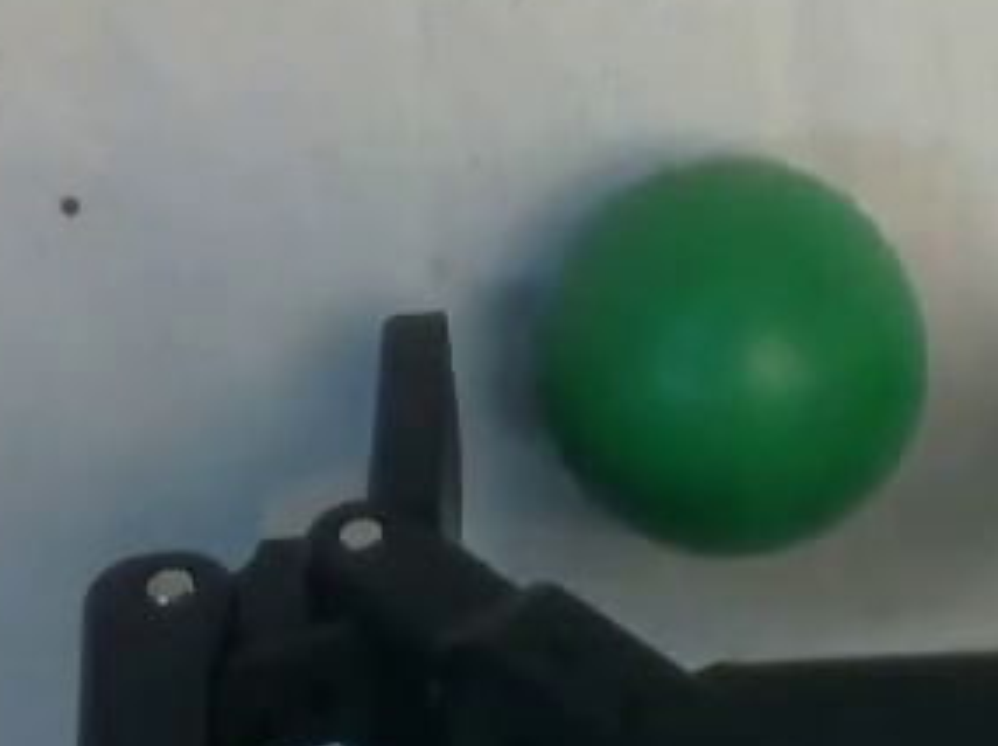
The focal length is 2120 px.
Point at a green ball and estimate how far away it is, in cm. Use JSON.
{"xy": [730, 341], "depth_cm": 21.9}
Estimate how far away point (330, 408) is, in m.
0.26
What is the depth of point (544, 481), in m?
0.27
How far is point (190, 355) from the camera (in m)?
0.26
